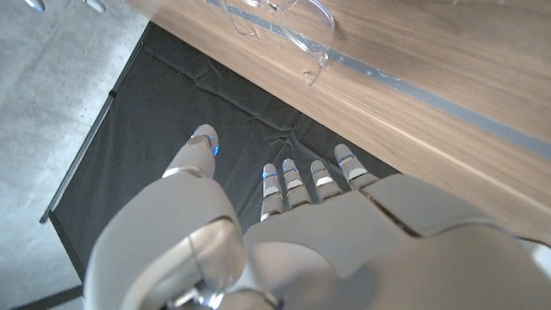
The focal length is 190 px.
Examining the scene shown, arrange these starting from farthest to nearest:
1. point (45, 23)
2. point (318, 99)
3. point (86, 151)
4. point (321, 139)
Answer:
point (86, 151)
point (45, 23)
point (321, 139)
point (318, 99)

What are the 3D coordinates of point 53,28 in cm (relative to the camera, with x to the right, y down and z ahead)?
(-72.3, -40.1, 63.8)

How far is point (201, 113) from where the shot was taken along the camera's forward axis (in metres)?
0.620

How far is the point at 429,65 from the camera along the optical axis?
0.580 ft

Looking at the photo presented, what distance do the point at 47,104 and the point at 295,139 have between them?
3.072 ft

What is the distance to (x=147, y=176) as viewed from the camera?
0.647m

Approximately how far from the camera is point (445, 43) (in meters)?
0.152

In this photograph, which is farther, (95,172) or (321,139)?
(95,172)

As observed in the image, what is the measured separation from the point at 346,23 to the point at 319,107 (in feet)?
0.721

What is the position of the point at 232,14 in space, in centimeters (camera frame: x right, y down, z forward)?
(-6.4, -22.4, 32.0)

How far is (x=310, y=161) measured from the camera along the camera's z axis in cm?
47.4

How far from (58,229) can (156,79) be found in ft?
2.180

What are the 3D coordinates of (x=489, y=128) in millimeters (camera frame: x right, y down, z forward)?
(219, -29, 193)

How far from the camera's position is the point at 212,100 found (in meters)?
0.615

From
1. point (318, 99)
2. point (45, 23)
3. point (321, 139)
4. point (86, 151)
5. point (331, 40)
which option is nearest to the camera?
point (331, 40)

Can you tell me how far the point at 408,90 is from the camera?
21.7cm

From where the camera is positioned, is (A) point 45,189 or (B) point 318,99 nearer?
(B) point 318,99

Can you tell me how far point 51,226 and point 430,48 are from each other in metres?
1.464

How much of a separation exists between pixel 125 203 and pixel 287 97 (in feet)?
2.080

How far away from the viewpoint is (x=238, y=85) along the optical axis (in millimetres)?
590

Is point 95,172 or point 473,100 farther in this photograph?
point 95,172

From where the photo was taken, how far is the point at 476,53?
145mm

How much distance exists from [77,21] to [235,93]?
62.6cm
